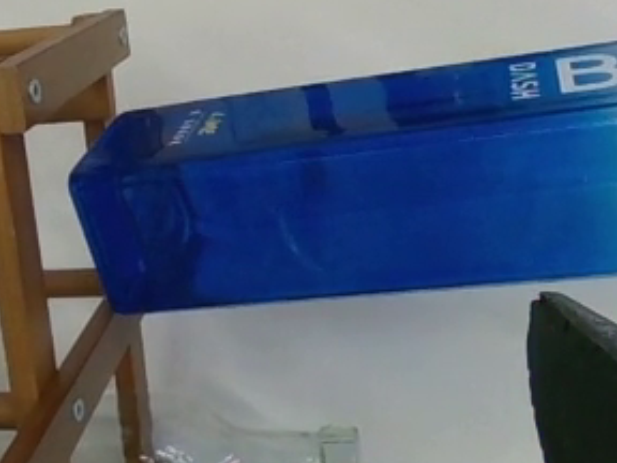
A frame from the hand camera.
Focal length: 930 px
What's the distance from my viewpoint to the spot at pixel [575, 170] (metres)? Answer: Approx. 0.278 m.
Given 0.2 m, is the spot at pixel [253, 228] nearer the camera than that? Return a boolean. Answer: False
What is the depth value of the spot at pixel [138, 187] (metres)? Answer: Approx. 0.308 m.
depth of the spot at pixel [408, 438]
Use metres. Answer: Approx. 0.441 m.
